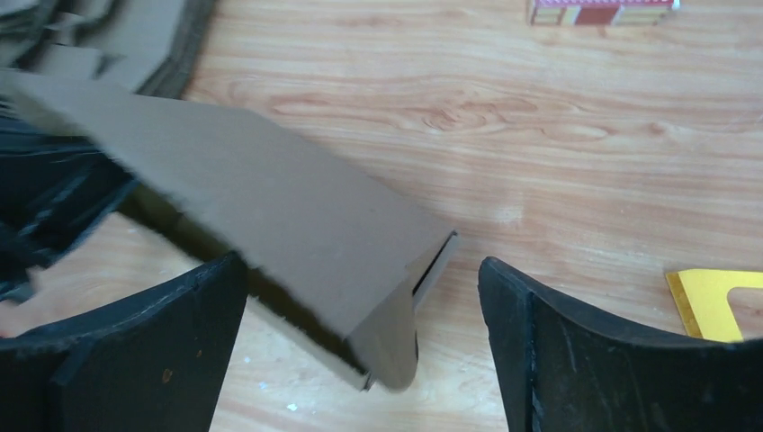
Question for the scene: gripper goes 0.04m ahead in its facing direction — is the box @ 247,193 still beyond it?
no
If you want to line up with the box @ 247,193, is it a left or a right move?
left
